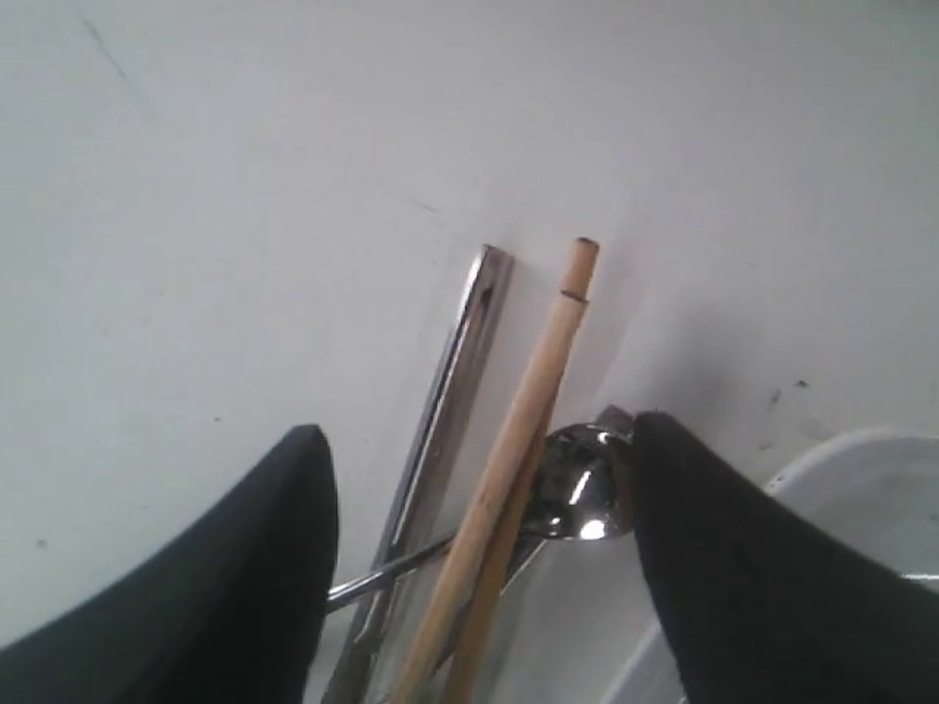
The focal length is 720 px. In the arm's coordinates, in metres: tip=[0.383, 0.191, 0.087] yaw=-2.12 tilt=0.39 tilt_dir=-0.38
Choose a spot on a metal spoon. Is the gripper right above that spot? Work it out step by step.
Metal spoon: at (583, 489)
Going straight down, the gripper lands at: (480, 442)
Gap right in the image ≈ 0.027 m
Gap up in the image ≈ -0.009 m
Image right, in the arm's axes = (cos(yaw), sin(yaw)) = (cos(-2.12), sin(-2.12)) = (-0.522, -0.853)
Image up, in the arm's axes = (-sin(yaw), cos(yaw)) = (0.853, -0.522)
Move = gap right × image right + gap up × image up = 0.027 × (-0.522, -0.853) + (-0.009) × (0.853, -0.522) = (-0.022, -0.018) m
Goal = tip + move = (0.383, 0.191) + (-0.022, -0.018) = (0.361, 0.173) m
Length of the move = √((-0.022)² + (-0.018)²) = 0.028 m
Lined up (within 0.02 m)? 0.028 ≥ 0.02, so no
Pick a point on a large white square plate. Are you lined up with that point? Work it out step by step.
Large white square plate: at (859, 475)
Going straight down, the gripper lands at: (480, 442)
Gap right in the image ≈ 0.098 m
Gap up in the image ≈ -0.005 m
Image right, in the arm's axes = (cos(yaw), sin(yaw)) = (cos(-2.12), sin(-2.12)) = (-0.522, -0.853)
Image up, in the arm's axes = (-sin(yaw), cos(yaw)) = (0.853, -0.522)
Move = gap right × image right + gap up × image up = 0.098 × (-0.522, -0.853) + (-0.005) × (0.853, -0.522) = (-0.055, -0.081) m
Goal = tip + move = (0.383, 0.191) + (-0.055, -0.081) = (0.328, 0.110) m
Length of the move = √((-0.055)² + (-0.081)²) = 0.098 m
Lined up (within 0.02 m)? 0.098 ≥ 0.02, so no
